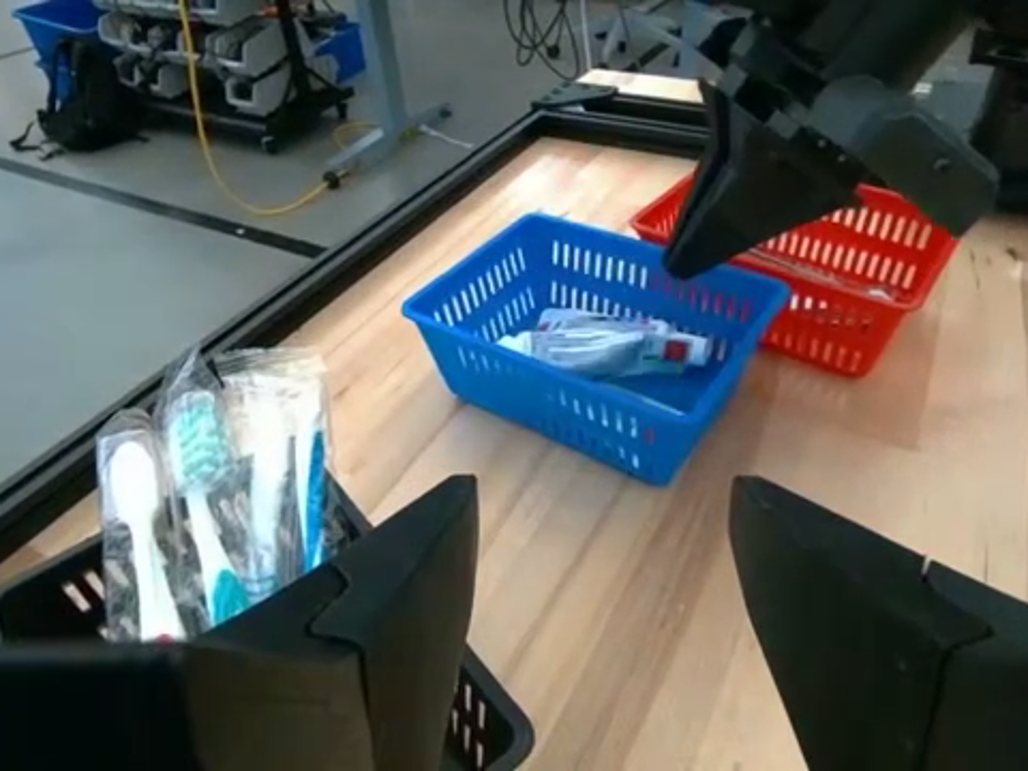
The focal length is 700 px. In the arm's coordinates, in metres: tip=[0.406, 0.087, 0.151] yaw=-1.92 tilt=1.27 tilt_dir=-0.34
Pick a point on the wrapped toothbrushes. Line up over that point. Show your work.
Wrapped toothbrushes: at (215, 489)
Going straight down, the gripper lands: below the image
Error right in the image: about -0.128 m
Error up in the image: about 0.093 m
Image right, in the arm's axes = (cos(yaw), sin(yaw)) = (cos(-1.92), sin(-1.92)) = (-0.342, -0.940)
Image up, in the arm's axes = (-sin(yaw), cos(yaw)) = (0.940, -0.342)
Move = error right * image right + error up * image up = -0.128 * (-0.342, -0.940) + 0.093 * (0.940, -0.342) = (0.131, 0.089) m
Target = tip + move = (0.406, 0.087) + (0.131, 0.089) = (0.537, 0.176) m
Length of the move = sqrt(0.131^2 + 0.089^2) = 0.158 m
Lined up already (within 0.02 m)? 0.158 >= 0.02, so no
